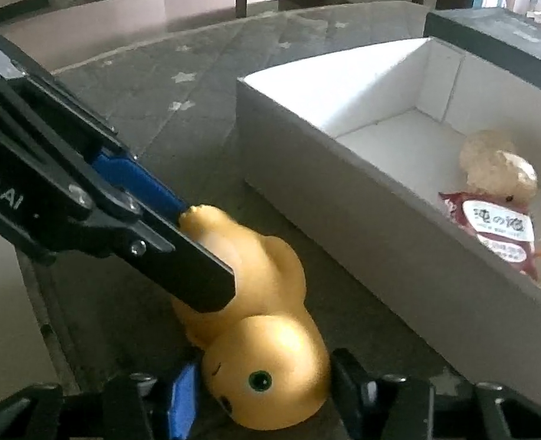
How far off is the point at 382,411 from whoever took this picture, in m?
0.094 m
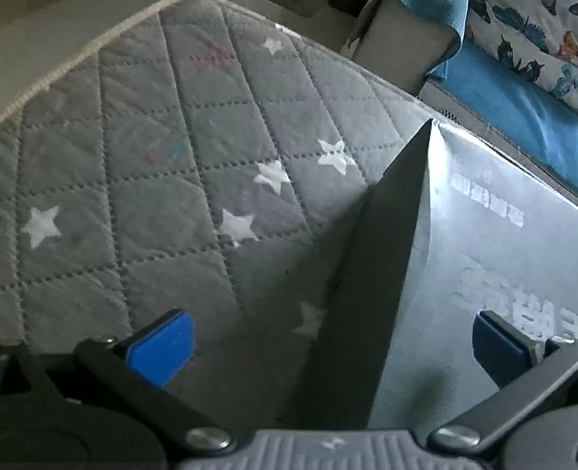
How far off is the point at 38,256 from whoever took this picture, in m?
0.193 m
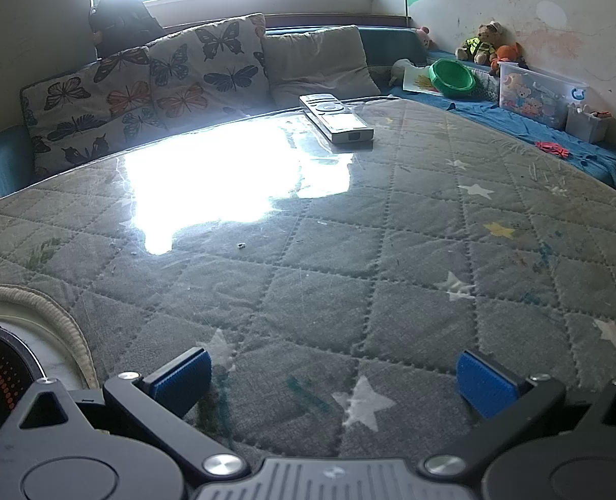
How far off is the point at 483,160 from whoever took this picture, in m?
0.346 m
